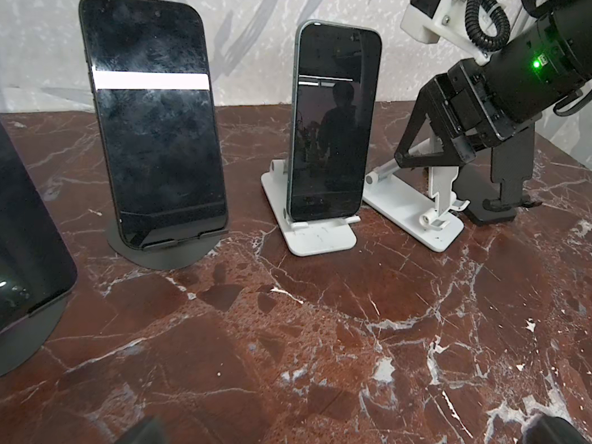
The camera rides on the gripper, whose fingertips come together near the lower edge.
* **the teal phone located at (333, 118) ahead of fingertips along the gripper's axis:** 24.2 centimetres
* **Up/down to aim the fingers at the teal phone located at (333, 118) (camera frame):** up
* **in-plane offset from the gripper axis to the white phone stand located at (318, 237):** 2.7 centimetres to the left, 8.0 centimetres down
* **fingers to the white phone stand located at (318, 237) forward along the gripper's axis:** 23.9 centimetres
